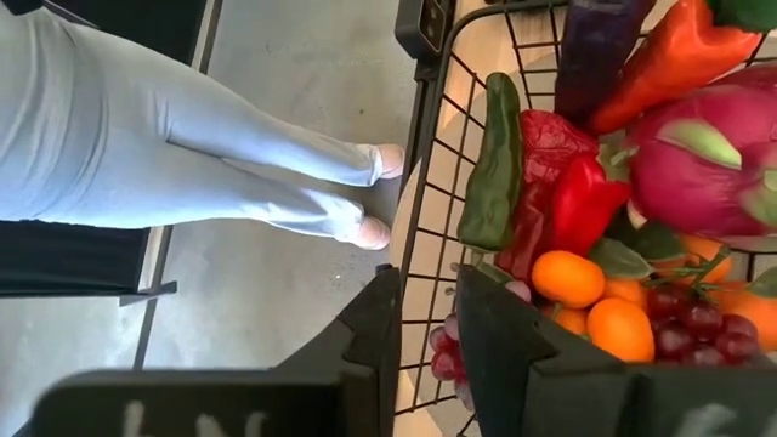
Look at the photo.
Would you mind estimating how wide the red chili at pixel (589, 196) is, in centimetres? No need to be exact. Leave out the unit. 4
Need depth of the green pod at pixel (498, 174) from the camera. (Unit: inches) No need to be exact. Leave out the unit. 10
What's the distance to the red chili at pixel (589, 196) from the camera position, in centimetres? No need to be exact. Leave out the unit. 23
